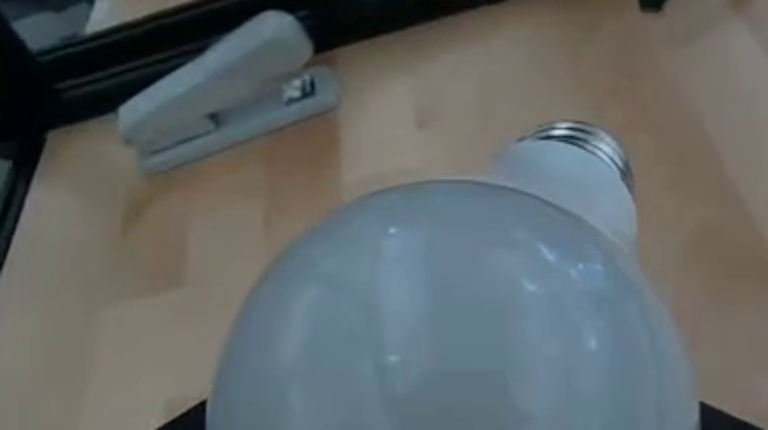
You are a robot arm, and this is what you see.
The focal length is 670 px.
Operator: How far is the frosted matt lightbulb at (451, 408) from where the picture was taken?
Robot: 2.7 inches
